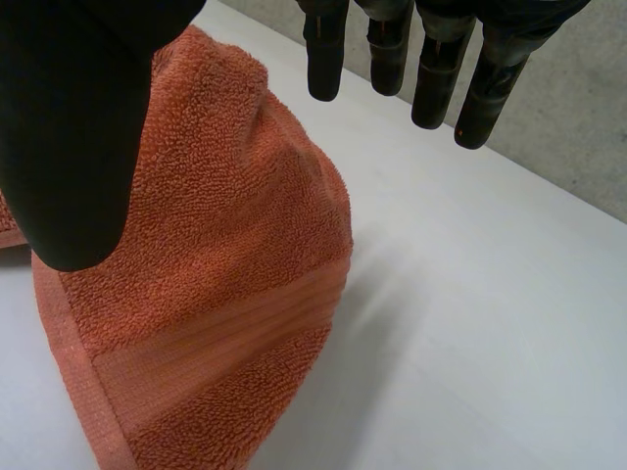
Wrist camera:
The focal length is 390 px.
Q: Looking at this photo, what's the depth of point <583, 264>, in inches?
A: 17.3 inches.
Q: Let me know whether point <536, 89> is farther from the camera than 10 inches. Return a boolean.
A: True
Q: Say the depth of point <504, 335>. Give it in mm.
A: 307 millimetres.
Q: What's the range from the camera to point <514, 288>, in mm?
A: 360 millimetres.
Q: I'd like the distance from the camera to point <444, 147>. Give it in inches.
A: 23.1 inches.
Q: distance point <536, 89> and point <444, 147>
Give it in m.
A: 0.175 metres.
